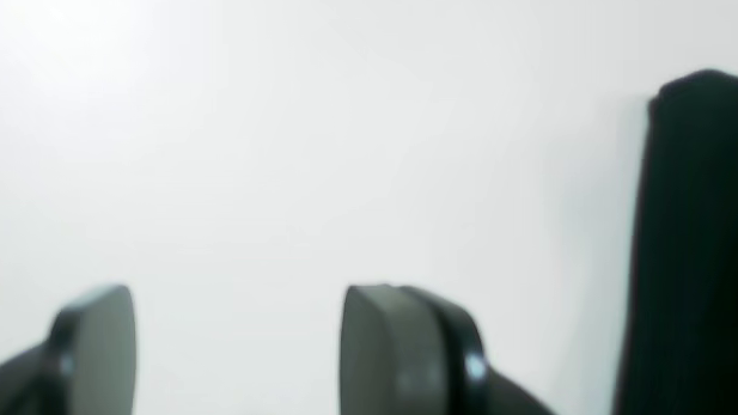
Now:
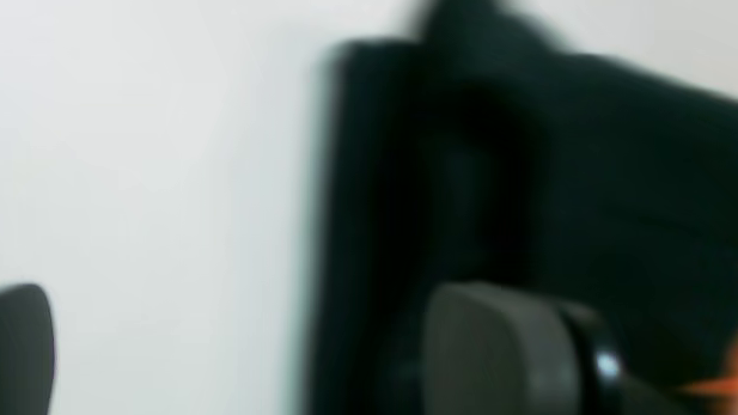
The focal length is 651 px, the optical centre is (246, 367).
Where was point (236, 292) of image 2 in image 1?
hidden
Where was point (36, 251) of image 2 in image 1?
[307, 401]
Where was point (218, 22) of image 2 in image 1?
[464, 160]
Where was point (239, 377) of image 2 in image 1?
out of view
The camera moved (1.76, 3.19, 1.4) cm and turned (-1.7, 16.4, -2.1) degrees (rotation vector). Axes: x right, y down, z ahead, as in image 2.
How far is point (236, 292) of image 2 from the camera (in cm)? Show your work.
In image 1: hidden, so can't triangulate
Depth ≈ 19.2 cm
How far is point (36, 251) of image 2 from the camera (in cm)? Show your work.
In image 1: (307, 401)
Lens distortion: small
Without the rotation = (307, 401) rotated by (1.7, -16.4, 2.1) degrees = (118, 381)
Disparity in y = 381 − 251 = 130 px
Pixels from centre = 381 − 367 = 14 px
Depth = (focal length × move down − pixels from centre × move ahead) ÷ disparity = (651 × 3.19 − 14 × 1.4) ÷ 130 = (2076.69 − 19.6) ÷ 130 = 2057.09 ÷ 130 = 15.8 cm
